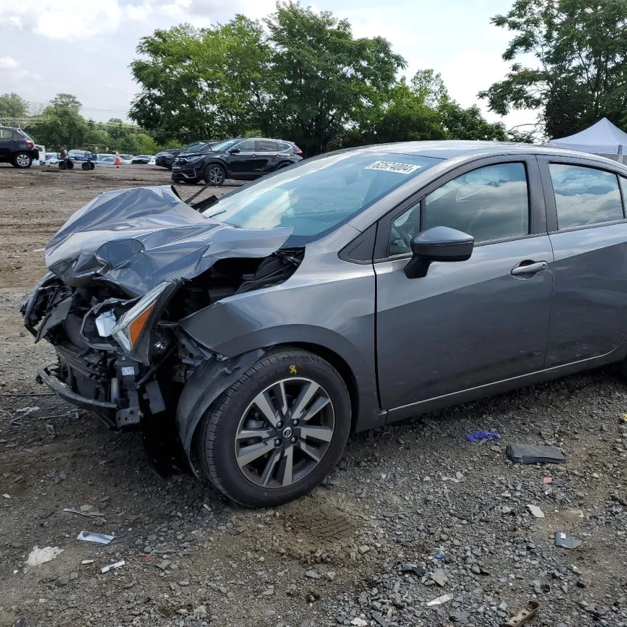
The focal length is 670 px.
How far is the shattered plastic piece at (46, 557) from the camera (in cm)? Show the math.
Edges: (26, 562), (63, 549)
Physical size ≈ 16.2 cm
Apparent size = sqrt((63 - 26)^2 + (562 - 549)^2) = 39 px
Distance from the camera = focal length * physical size / apparent size = 670 * 16.2 / 39 = 278.3 cm
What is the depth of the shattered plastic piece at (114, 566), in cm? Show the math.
Edges: (100, 570), (125, 562)
Physical size ≈ 10.7 cm
Apparent size = sqrt((125 - 100)^2 + (570 - 562)^2) = 26 px
Distance from the camera = focal length * physical size / apparent size = 670 * 10.7 / 26 = 275.7 cm
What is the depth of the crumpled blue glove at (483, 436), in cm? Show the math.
Edges: (465, 438), (499, 433)
Physical size ≈ 20.0 cm
Apparent size = sqrt((499 - 465)^2 + (438 - 433)^2) = 34 px
Distance from the camera = focal length * physical size / apparent size = 670 * 20.0 / 34 = 394.1 cm
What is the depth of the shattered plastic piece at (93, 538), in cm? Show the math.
Edges: (77, 535), (111, 541)
Physical size ≈ 15.0 cm
Apparent size = sqrt((111 - 77)^2 + (541 - 535)^2) = 35 px
Distance from the camera = focal length * physical size / apparent size = 670 * 15.0 / 35 = 287.1 cm
